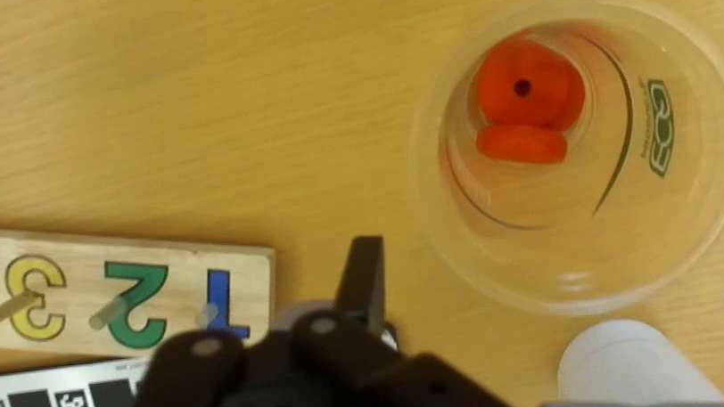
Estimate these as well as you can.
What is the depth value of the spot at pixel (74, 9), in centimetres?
28.5 cm.
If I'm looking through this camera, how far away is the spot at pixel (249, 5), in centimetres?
27.6 cm.
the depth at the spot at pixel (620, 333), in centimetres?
29.5 cm.
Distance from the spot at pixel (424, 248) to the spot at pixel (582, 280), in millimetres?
112 mm.
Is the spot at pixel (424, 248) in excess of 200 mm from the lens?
Yep.
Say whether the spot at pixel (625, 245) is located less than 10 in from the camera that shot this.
Yep.
